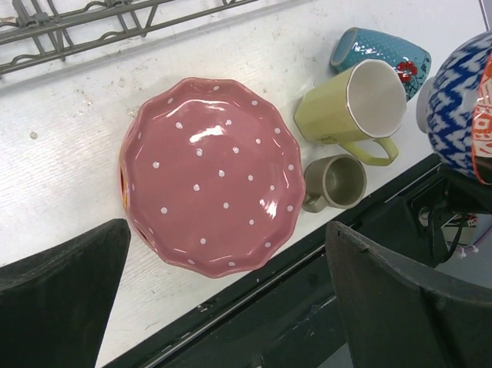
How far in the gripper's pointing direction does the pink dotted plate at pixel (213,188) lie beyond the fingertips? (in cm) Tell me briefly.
Roughly 13.2 centimetres.
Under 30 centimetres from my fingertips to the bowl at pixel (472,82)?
Yes
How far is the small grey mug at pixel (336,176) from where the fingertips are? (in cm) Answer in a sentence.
That's about 32.6 centimetres.
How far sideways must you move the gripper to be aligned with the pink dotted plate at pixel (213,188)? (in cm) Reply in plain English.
For the pink dotted plate at pixel (213,188): 2.1 centimetres to the left.
